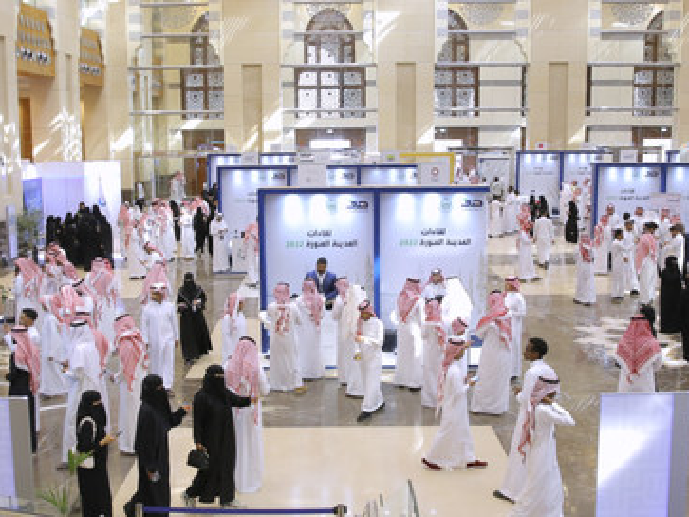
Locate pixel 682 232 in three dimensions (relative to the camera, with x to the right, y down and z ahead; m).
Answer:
(5.76, -0.44, 14.63)

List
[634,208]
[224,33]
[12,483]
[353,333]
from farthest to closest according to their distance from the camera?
[224,33] > [634,208] > [353,333] > [12,483]

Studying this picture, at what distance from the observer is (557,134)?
2899 cm

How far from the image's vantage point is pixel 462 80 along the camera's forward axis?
30.5 metres

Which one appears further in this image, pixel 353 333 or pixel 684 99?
pixel 684 99

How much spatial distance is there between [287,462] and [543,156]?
2084cm

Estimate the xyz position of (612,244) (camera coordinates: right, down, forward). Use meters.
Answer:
(4.67, -0.25, 14.95)

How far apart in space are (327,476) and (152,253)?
6.64 m

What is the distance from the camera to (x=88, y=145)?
92.5 ft

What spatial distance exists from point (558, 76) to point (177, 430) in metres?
23.7

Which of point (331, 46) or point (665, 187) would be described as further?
point (331, 46)

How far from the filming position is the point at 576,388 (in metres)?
9.26

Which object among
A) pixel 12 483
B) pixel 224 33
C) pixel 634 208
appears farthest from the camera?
pixel 224 33

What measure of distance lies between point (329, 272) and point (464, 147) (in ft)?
68.9

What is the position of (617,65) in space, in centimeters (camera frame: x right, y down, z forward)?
(929, -655, 2919)

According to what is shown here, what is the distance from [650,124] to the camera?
2941 centimetres

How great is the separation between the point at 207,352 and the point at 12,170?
9600mm

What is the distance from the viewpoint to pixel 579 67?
93.4ft

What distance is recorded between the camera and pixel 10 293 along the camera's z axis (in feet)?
45.0

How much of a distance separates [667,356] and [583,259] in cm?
289

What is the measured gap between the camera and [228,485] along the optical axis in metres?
6.35

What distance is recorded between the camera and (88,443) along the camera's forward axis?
5623 millimetres

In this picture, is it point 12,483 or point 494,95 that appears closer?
point 12,483
